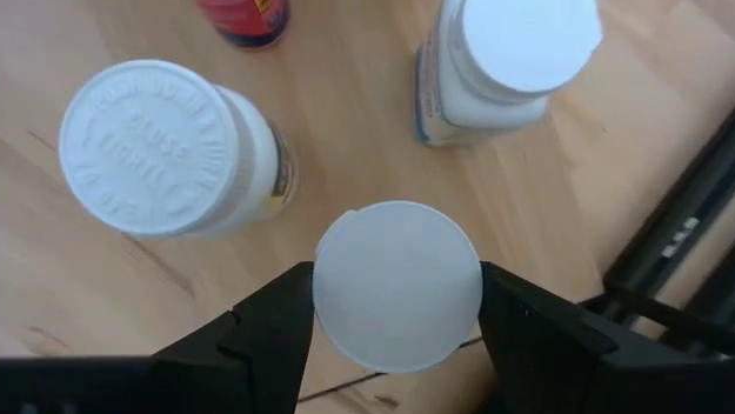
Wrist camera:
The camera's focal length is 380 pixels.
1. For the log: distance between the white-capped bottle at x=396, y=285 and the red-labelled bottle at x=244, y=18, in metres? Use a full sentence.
Taking depth into account, the white-capped bottle at x=396, y=285 and the red-labelled bottle at x=244, y=18 are 0.128 m apart.
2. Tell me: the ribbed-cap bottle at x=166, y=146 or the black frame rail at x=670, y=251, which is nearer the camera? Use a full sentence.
In this photo, of the ribbed-cap bottle at x=166, y=146 and the black frame rail at x=670, y=251, the one closer to the camera is the ribbed-cap bottle.
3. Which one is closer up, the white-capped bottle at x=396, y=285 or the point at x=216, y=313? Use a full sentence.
Comparing how far the white-capped bottle at x=396, y=285 and the point at x=216, y=313 are from the camera, the nearer is the white-capped bottle at x=396, y=285.
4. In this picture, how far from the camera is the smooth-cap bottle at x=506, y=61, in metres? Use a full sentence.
In camera coordinates, the smooth-cap bottle at x=506, y=61 has a depth of 0.106 m.
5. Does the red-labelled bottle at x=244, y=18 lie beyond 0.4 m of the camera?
No
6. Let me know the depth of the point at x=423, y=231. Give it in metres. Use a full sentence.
The camera's distance to the point at x=423, y=231 comes out to 0.096 m.
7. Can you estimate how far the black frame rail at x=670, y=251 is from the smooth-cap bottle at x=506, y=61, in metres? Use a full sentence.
Between the smooth-cap bottle at x=506, y=61 and the black frame rail at x=670, y=251, the distance is 0.192 m.
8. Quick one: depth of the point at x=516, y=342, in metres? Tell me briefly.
The point at x=516, y=342 sits 0.082 m from the camera.
